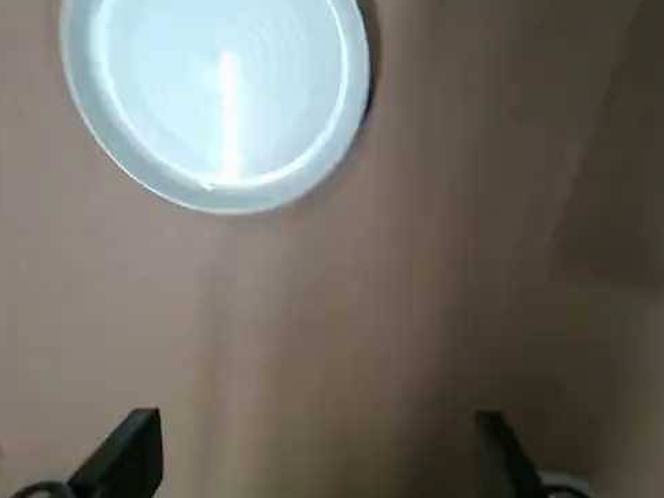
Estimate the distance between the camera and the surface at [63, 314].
From the lens, the surface at [63, 314] is about 43.1 cm away.
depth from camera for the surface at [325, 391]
From where the picture was taken, the surface at [325, 391] is about 43.9 cm away.
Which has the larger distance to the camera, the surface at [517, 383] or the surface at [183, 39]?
Of the surface at [517, 383] and the surface at [183, 39], the camera is farther from the surface at [517, 383].
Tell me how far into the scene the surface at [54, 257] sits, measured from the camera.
The depth of the surface at [54, 257] is 40.8 cm.
